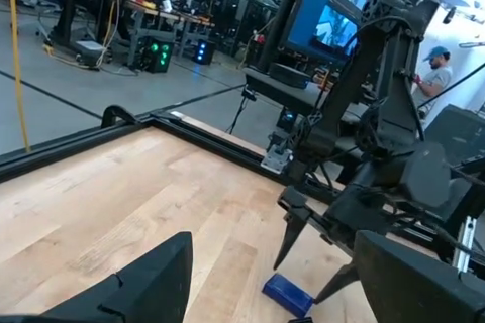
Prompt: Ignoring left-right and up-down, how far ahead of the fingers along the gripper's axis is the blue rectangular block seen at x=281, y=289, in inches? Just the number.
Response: 9.8

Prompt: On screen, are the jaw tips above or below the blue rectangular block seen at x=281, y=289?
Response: above

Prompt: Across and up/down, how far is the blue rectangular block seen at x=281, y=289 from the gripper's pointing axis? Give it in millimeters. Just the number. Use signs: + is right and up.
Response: (39, -211)

